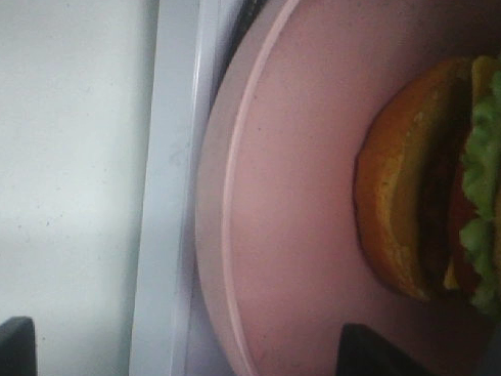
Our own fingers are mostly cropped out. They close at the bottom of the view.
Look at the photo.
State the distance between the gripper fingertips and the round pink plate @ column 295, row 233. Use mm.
about 86 millimeters
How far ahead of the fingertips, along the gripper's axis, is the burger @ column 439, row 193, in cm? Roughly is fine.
about 8 centimeters
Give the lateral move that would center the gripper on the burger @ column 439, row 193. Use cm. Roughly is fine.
9 centimeters to the right
